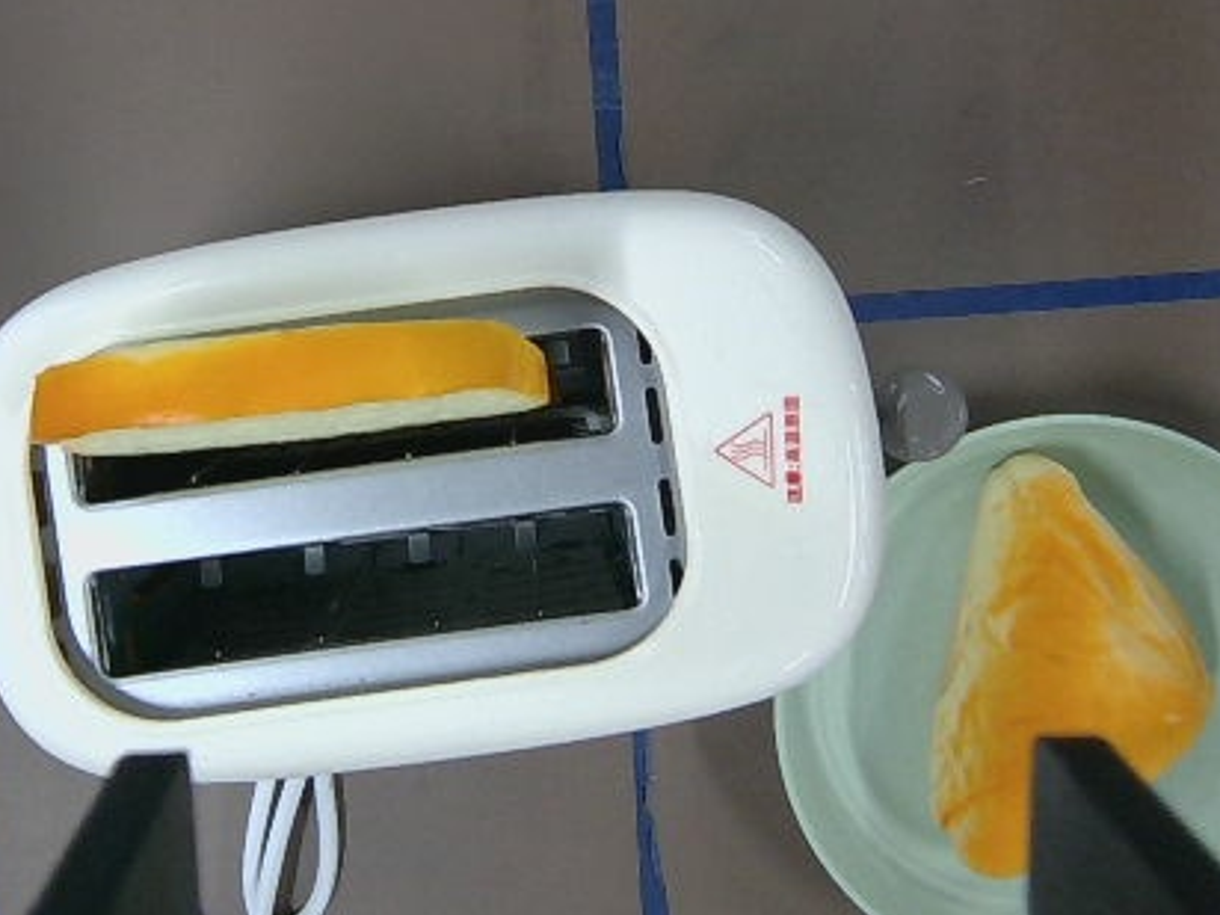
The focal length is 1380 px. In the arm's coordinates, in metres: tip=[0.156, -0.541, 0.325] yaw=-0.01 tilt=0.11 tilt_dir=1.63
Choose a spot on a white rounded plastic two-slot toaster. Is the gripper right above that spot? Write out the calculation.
White rounded plastic two-slot toaster: at (635, 555)
Spot straight below the gripper: (559, 519)
Offset right in the picture ~ 0.018 m
Offset up in the picture ~ -0.009 m
Picture right, in the arm's axes = (cos(yaw), sin(yaw)) = (cos(-0.01), sin(-0.01)) = (1.000, -0.010)
Picture up, in the arm's axes = (-sin(yaw), cos(yaw)) = (0.010, 1.000)
Move = offset right * picture right + offset up * picture up = 0.018 * (1.000, -0.010) + (-0.009) * (0.010, 1.000) = (0.018, -0.009) m
Target = tip + move = (0.156, -0.541) + (0.018, -0.009) = (0.174, -0.550) m
Distance to move = sqrt(0.018**2 + (-0.009)**2) = 0.02012 m
Lined up (within 0.02 m)? 0.02012 >= 0.02, so no
